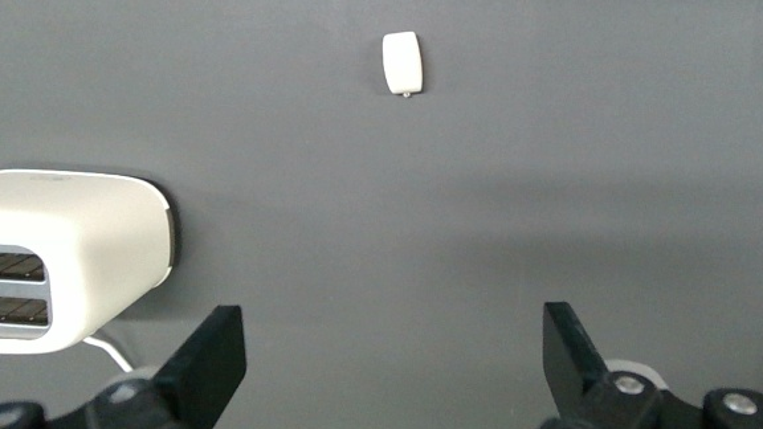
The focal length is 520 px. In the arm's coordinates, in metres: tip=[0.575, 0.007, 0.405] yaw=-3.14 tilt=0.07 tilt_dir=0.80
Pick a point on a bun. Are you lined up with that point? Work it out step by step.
Bun: pixel (403, 65)
Going straight down, the gripper lands at: (436, 149)
Error right in the picture ≈ -0.032 m
Error up in the picture ≈ 0.092 m
Picture right, in the arm's axes = (cos(yaw), sin(yaw)) = (cos(-3.14), sin(-3.14)) = (-1.000, -0.002)
Picture up, in the arm's axes = (-sin(yaw), cos(yaw)) = (0.002, -1.000)
Move = error right · picture right + error up · picture up = -0.032 · (-1.000, -0.002) + 0.092 · (0.002, -1.000) = (0.032, -0.092) m
Goal = tip + move = (0.575, 0.007) + (0.032, -0.092) = (0.607, -0.085) m
Length of the move = √(0.032² + (-0.092)²) = 0.097 m
Lined up (within 0.02 m)? 0.097 ≥ 0.02, so no
